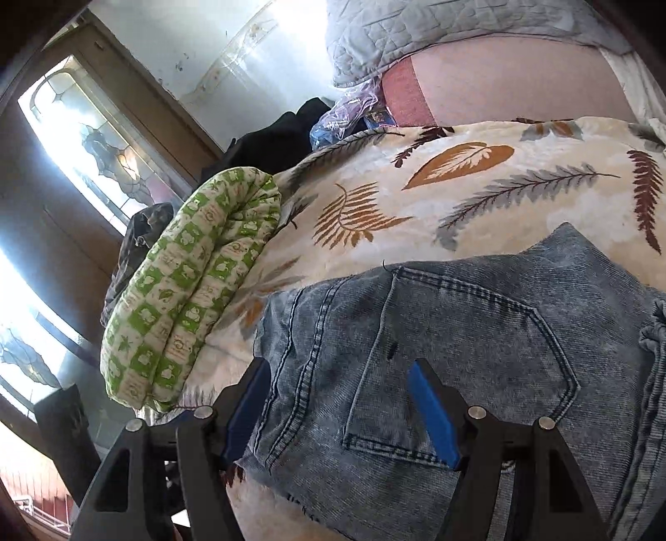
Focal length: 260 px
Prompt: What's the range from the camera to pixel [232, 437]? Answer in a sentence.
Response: Pixel [232, 437] sits about 7 cm away.

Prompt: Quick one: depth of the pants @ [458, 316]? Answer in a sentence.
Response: Its depth is about 14 cm.

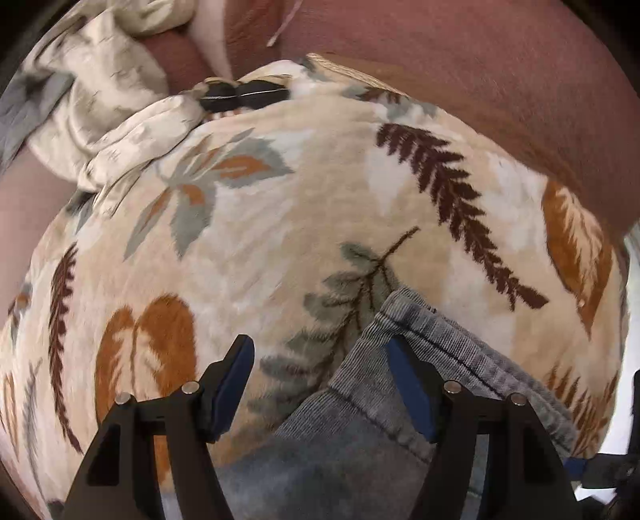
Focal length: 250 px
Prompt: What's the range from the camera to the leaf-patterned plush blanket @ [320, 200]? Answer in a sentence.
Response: The leaf-patterned plush blanket @ [320, 200] sits about 17 cm away.

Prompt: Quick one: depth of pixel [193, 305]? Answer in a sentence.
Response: Its depth is about 14 cm.

